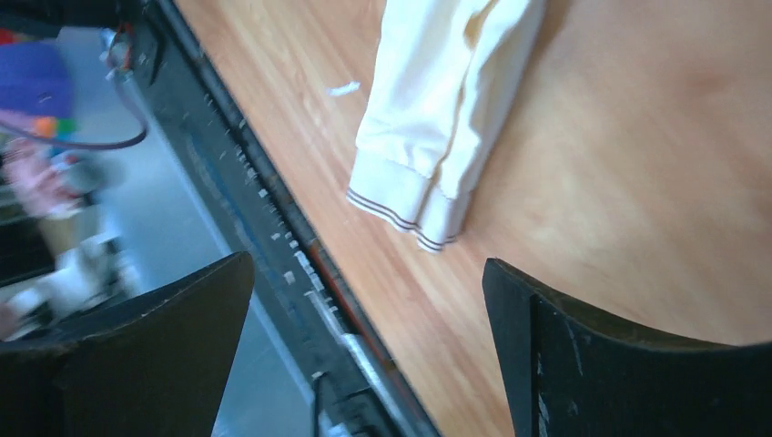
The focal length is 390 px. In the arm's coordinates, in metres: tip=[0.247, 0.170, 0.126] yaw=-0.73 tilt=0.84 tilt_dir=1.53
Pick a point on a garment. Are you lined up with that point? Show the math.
Garment: pixel (457, 43)
Spot straight below the gripper: (461, 215)
Error right in the picture ≈ -0.006 m
Error up in the picture ≈ 0.088 m
Picture right, in the arm's axes = (cos(yaw), sin(yaw)) = (cos(-0.73), sin(-0.73)) = (0.745, -0.667)
Picture up, in the arm's axes = (-sin(yaw), cos(yaw)) = (0.667, 0.745)
Move = error right · picture right + error up · picture up = -0.006 · (0.745, -0.667) + 0.088 · (0.667, 0.745) = (0.054, 0.070) m
Goal = tip + move = (0.247, 0.170) + (0.054, 0.070) = (0.301, 0.240) m
Distance to move = √(0.054² + 0.070²) = 0.088 m
Lined up (within 0.02 m)? 0.088 ≥ 0.02, so no
